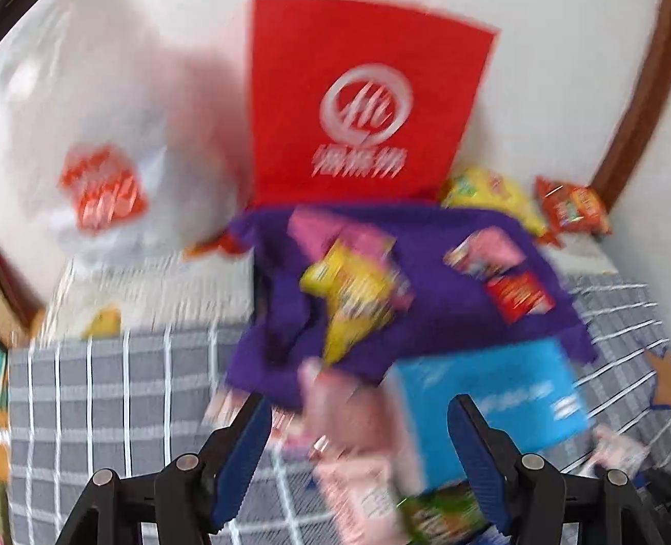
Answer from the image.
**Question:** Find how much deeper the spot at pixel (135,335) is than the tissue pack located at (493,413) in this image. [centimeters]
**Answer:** Roughly 7 centimetres.

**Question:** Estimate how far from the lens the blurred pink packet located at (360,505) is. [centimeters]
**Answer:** 15 centimetres.

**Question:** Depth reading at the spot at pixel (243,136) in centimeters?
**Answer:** Close to 37 centimetres.

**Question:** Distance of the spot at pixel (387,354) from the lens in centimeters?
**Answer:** Roughly 26 centimetres from the viewpoint.

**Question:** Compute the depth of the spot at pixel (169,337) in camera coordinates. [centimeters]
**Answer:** The camera is 25 centimetres from the spot at pixel (169,337).

